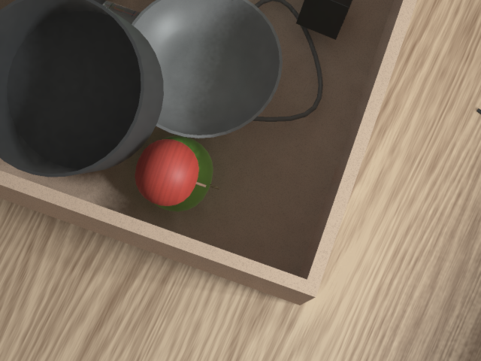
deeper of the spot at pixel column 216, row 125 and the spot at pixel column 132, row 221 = spot at pixel column 216, row 125
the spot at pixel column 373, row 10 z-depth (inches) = 44.0
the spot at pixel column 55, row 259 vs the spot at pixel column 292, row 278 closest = spot at pixel column 292, row 278
